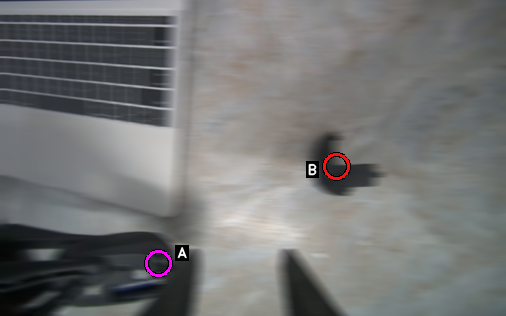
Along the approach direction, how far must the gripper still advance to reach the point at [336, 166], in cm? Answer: 8.5
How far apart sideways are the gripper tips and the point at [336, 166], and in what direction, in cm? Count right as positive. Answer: 8.9
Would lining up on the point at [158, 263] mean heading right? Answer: No
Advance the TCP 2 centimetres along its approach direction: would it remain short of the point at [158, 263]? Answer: Yes
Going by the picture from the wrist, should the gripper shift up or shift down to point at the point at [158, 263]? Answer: down
